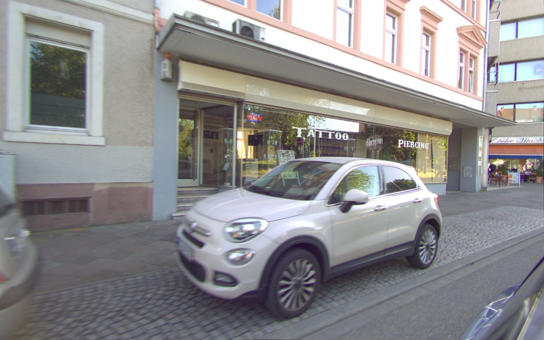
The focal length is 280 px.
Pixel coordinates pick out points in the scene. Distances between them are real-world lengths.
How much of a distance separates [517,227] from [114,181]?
31.1ft

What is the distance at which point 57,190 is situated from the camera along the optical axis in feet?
17.1

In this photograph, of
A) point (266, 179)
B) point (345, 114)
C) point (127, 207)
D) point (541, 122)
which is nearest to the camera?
point (266, 179)

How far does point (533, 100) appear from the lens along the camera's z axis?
26.8m

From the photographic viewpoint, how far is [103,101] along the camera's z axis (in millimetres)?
5612

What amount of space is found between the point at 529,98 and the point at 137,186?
114 feet

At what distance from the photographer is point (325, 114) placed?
8.87 m

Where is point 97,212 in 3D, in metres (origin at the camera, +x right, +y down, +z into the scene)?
(-3.38, 0.88, 5.57)

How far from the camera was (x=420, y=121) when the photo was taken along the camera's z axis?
11746 millimetres

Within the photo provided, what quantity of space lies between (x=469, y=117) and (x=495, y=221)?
7760 millimetres

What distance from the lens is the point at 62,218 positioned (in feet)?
17.2

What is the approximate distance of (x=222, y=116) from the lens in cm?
1416

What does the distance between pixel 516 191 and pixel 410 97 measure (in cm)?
1142

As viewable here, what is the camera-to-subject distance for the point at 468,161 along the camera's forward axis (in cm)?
1604

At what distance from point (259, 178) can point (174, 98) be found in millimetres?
3311

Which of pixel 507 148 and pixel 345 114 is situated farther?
pixel 507 148

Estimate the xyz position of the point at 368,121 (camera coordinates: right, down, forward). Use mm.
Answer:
(3593, -1574, 10096)

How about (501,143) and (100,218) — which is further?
(501,143)

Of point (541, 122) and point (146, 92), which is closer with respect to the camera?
point (146, 92)

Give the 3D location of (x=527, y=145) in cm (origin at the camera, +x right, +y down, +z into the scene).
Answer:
(2441, -194, 2644)

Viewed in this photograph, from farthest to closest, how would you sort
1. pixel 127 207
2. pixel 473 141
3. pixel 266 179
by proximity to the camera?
pixel 473 141 → pixel 127 207 → pixel 266 179

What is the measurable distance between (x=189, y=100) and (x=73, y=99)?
2727mm

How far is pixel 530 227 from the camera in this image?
7.09 meters
